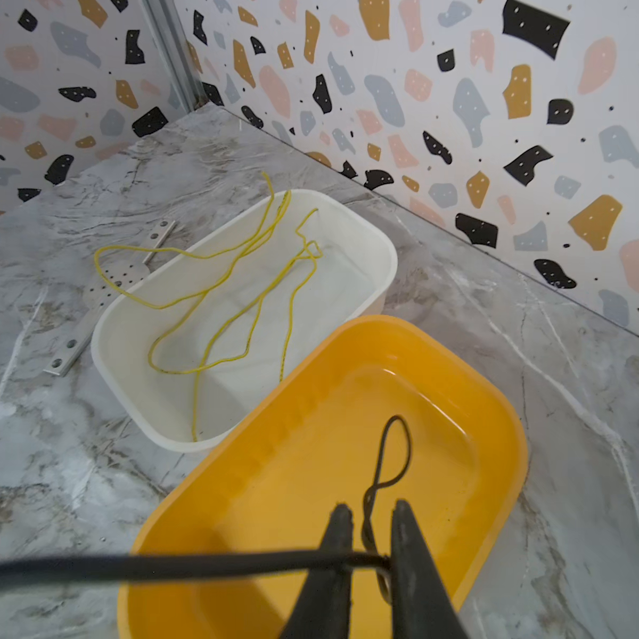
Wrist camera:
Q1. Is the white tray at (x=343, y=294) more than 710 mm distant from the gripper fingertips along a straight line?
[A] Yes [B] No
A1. B

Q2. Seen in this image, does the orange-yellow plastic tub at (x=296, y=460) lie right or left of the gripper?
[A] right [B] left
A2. B

